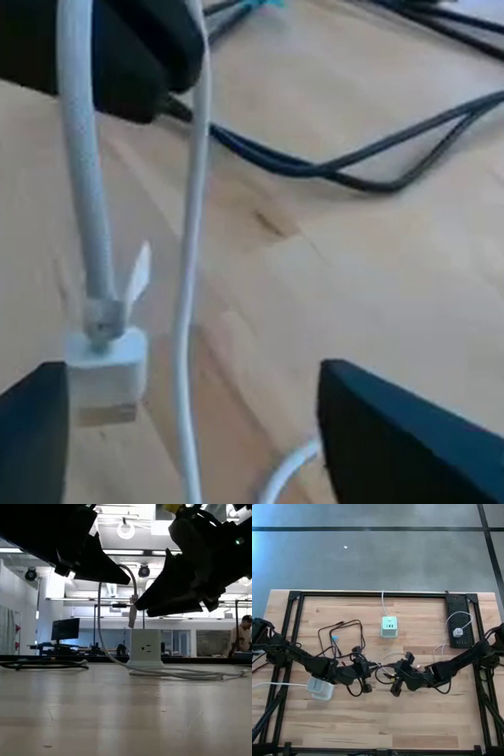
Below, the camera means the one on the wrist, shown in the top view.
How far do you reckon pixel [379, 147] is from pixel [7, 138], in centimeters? About 16.4 cm.
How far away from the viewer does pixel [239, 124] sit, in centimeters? About 31.1 cm.
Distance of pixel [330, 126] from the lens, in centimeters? About 31.3 cm.
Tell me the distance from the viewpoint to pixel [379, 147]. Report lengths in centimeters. About 29.2 cm.
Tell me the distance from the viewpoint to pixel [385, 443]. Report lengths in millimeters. About 86 mm.
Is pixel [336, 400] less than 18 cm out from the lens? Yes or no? Yes.
